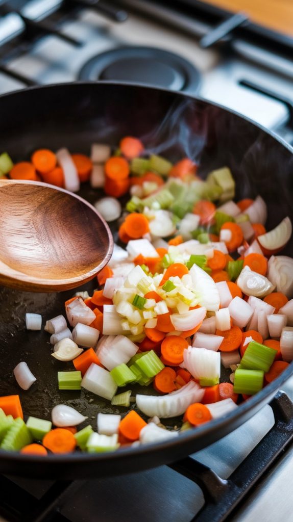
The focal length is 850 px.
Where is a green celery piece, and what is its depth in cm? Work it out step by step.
Location: (258, 357)
Edges: (242, 358), (275, 355)
Apparent span = sqrt((275 - 242)^2 + (358 - 355)^2) = 33 px
Actual span: about 2.2 cm
Distance from the camera = focal length * actual span / apparent span = 850 * 2.2 / 33 = 56.7 cm
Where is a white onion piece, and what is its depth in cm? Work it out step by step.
Location: (171, 400)
Edges: (141, 411), (203, 390)
Apparent span = sqrt((203 - 141)^2 + (411 - 390)^2) = 65 px
Actual span: about 4.0 cm
Distance from the camera = focal length * actual span / apparent span = 850 * 4.0 / 65 = 52.3 cm
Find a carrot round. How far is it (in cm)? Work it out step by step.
Location: (59, 441)
Edges: (43, 438), (75, 443)
Apparent span = sqrt((75 - 43)^2 + (443 - 438)^2) = 32 px
Actual span: about 2.0 cm
Distance from the camera = focal length * actual span / apparent span = 850 * 2.0 / 32 = 53.1 cm
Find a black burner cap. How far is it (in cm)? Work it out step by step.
Location: (143, 69)
Edges: (84, 63), (199, 75)
Apparent span = sqrt((199 - 84)^2 + (75 - 63)^2) = 116 px
Actual span: about 9.9 cm
Distance from the camera = focal length * actual span / apparent span = 850 * 9.9 / 116 = 72.5 cm
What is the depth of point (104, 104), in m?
0.68
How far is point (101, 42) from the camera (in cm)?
77.4
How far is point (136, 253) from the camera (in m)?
0.62
